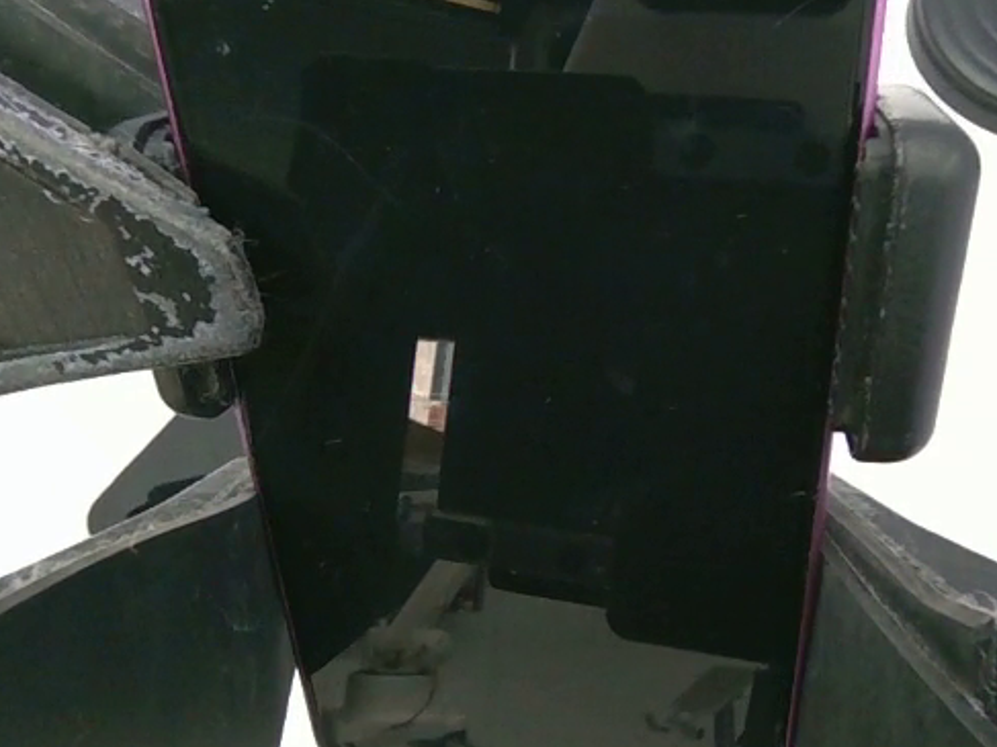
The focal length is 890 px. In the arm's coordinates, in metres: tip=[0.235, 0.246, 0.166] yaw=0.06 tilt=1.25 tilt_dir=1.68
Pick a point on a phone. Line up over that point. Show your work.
Phone: pixel (516, 80)
Spot straight below the gripper: (541, 472)
Error right in the image ≈ 0.009 m, after correcting for the viewing angle (in raw pixels, the point is left of the landing spot)
Error up in the image ≈ 0.020 m
Image right, in the arm's axes = (cos(yaw), sin(yaw)) = (cos(0.06), sin(0.06)) = (0.998, 0.060)
Image up, in the arm's axes = (-sin(yaw), cos(yaw)) = (-0.060, 0.998)
Move = error right · image right + error up · image up = 0.009 · (0.998, 0.060) + 0.020 · (-0.060, 0.998) = (0.008, 0.021) m
Target = tip + move = (0.235, 0.246) + (0.008, 0.021) = (0.243, 0.267) m
Distance to move = √(0.008² + 0.021²) = 0.022 m
Already lined up (within 0.02 m)? 0.022 ≥ 0.02, so no
